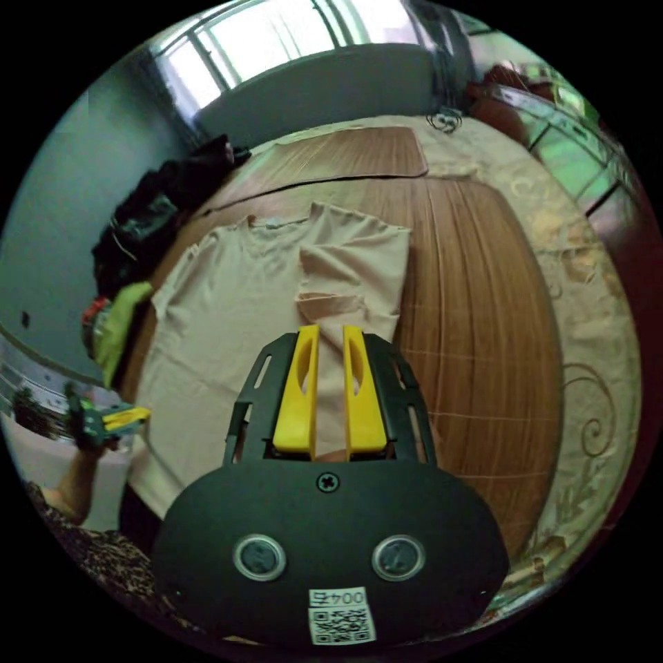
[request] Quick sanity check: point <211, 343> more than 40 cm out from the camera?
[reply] No
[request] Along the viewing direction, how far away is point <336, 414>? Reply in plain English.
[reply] It's roughly 18.8 cm from the lens.
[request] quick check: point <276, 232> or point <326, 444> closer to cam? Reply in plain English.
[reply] Point <326, 444> is closer.
